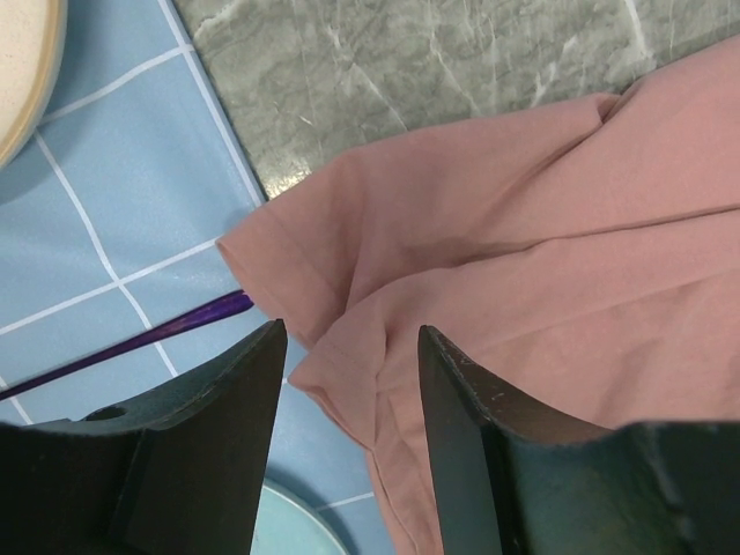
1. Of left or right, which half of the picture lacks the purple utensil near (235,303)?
right
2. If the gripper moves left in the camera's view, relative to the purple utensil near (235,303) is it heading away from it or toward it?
toward it
